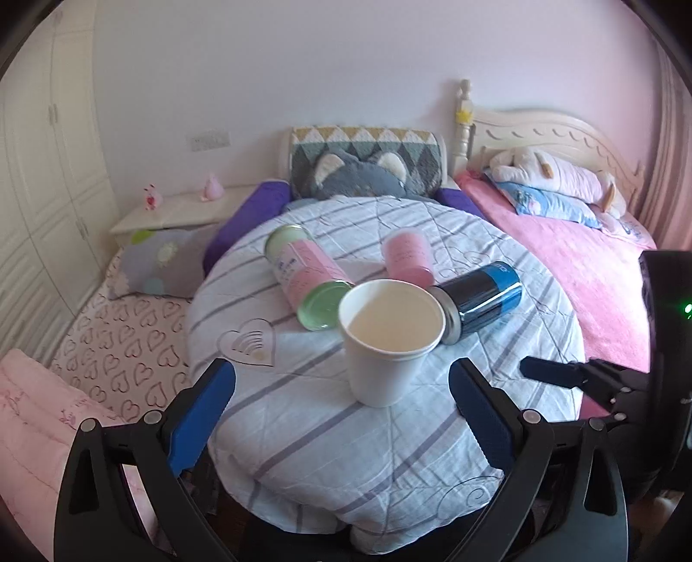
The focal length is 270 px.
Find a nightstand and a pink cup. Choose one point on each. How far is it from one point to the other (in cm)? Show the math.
Nightstand: pixel (182, 208), depth ≈ 119.3 cm
Pink cup: pixel (409, 255), depth ≈ 30.1 cm
Offset across the image ≈ 98.6 cm
Depth offset = 119.3 - 30.1 = 89.2 cm
Total distance = sqrt(offset across the image^2 + depth offset^2) = sqrt(98.6^2 + 89.2^2) = 133.0 cm
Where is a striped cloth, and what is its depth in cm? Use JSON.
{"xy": [346, 454], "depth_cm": 17.9}
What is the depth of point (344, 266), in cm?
36.8
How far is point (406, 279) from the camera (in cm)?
30.1
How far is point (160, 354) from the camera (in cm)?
73.1
